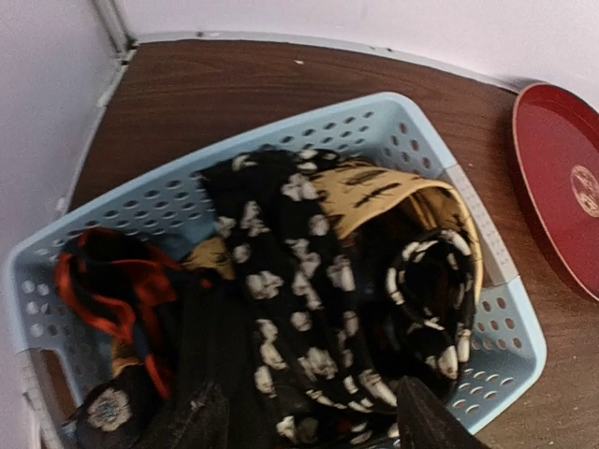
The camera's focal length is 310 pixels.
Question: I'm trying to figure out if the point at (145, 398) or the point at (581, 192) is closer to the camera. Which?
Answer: The point at (145, 398), it seems.

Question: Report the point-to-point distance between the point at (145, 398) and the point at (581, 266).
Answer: About 414 millimeters, straight-line.

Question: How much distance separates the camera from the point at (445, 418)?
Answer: Approximately 64 millimeters.

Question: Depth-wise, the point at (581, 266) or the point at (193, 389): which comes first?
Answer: That's the point at (193, 389).

